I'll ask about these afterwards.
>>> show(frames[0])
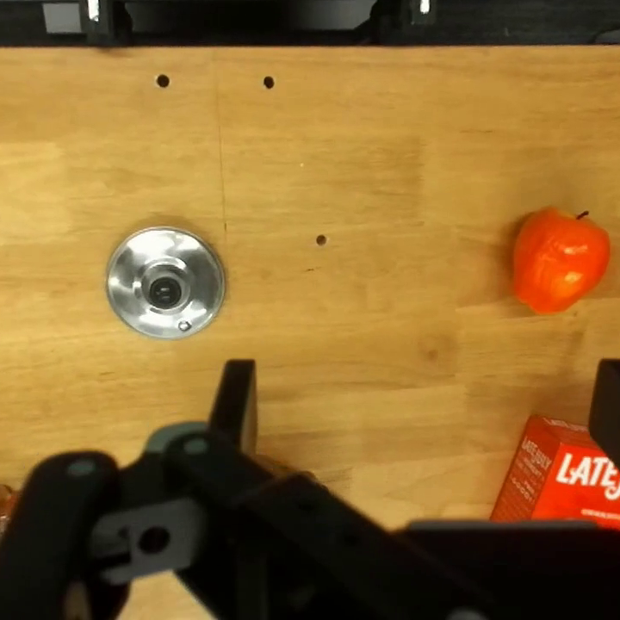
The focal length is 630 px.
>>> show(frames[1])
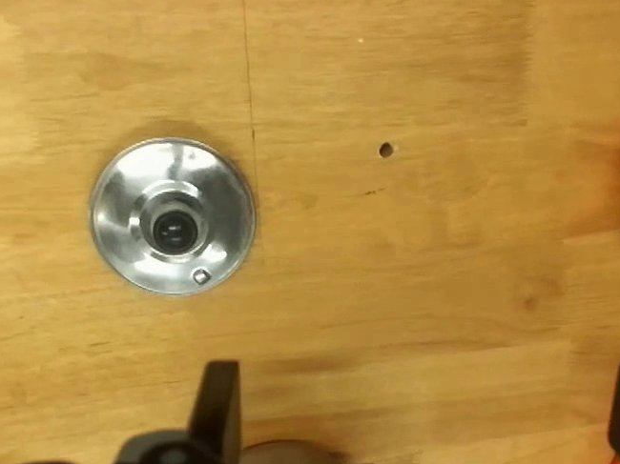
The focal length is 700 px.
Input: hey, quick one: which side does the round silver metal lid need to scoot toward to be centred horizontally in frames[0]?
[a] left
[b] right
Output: [b] right
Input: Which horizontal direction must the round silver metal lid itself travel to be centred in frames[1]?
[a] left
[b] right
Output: [b] right
